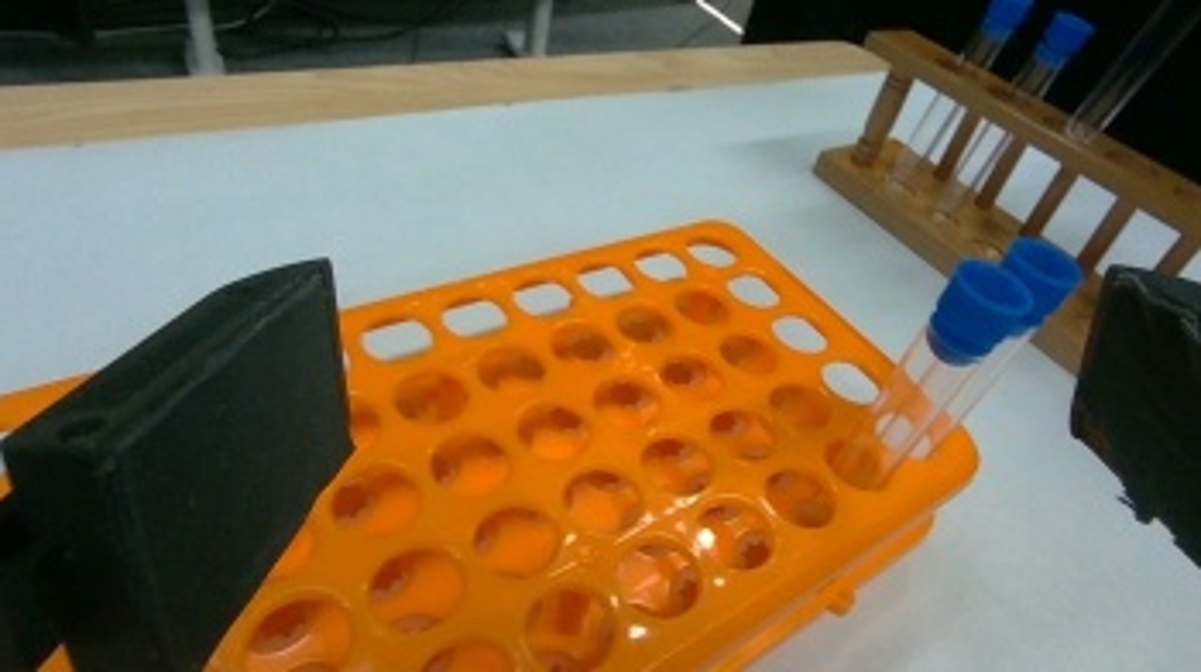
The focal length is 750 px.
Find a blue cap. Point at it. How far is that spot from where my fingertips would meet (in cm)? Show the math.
Where the fingertips would meet: at (701, 311), depth ≈ 11.4 cm
Blue cap: at (983, 303), depth ≈ 15.0 cm
Forward = object depth − fingertip depth = 15.0 − 11.4 = 3.6 cm
Right of the fingertips ≈ 6.0 cm
Down from the fingertips ≈ 0.1 cm
Total distance = √(forward² + right² + down²) = √(3.6² + 6.0² + 0.1²) = 7.0 cm
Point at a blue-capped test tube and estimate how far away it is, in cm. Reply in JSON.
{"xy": [1010, 8], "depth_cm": 33.3}
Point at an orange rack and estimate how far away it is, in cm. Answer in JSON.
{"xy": [585, 512], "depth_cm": 17.4}
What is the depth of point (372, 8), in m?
1.986
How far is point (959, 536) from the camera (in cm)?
24.7
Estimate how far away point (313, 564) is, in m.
0.148
